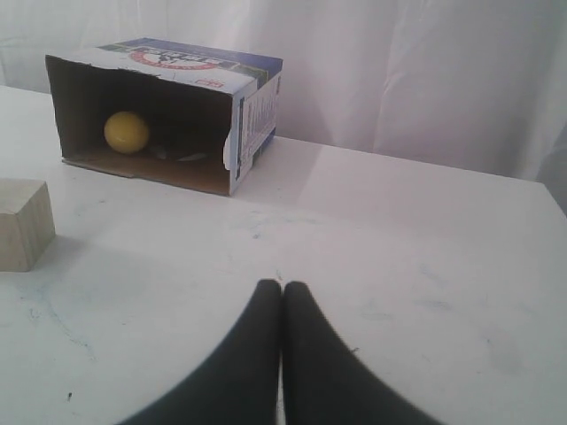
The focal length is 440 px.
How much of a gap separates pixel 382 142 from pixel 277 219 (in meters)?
0.367

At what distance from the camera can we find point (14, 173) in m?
0.558

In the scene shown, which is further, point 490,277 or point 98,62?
point 98,62

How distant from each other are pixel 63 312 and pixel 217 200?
0.750ft

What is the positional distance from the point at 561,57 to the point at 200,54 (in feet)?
1.813

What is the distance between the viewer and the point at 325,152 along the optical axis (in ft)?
2.358

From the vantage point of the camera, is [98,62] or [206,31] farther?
[206,31]

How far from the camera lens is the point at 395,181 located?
64.8 centimetres

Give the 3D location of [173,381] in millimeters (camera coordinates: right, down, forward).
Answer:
(-78, 133, 314)

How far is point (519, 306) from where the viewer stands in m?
0.422

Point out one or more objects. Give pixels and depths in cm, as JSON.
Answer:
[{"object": "ball", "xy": [127, 132], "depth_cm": 61.9}, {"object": "cube", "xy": [22, 224], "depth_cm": 37.8}, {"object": "box", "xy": [252, 116], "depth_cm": 58.1}]

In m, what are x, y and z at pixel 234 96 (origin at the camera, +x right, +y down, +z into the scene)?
(-0.054, -0.109, 0.489)

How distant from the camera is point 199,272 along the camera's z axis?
42.1 cm

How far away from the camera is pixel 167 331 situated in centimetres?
35.3

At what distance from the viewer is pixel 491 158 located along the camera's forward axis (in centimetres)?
77.3

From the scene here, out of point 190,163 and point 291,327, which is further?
point 190,163

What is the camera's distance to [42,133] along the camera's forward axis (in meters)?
0.678

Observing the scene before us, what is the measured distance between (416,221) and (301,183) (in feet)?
0.532
